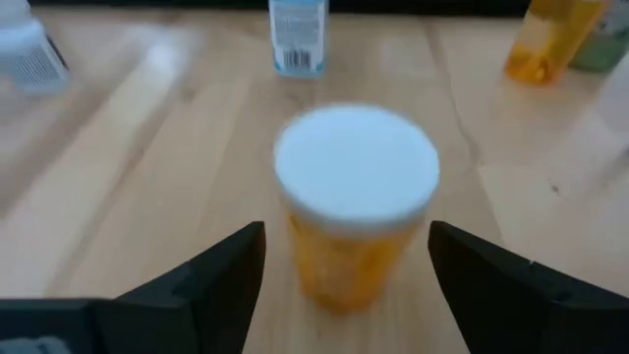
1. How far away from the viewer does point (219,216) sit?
15.2 centimeters.
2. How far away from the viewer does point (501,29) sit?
29.8 centimeters.
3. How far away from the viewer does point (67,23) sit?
30.3 centimeters.
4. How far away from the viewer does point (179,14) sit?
31.9 centimeters.
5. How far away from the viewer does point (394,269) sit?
13.4 centimeters.
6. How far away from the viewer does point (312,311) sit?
12.3 centimeters.
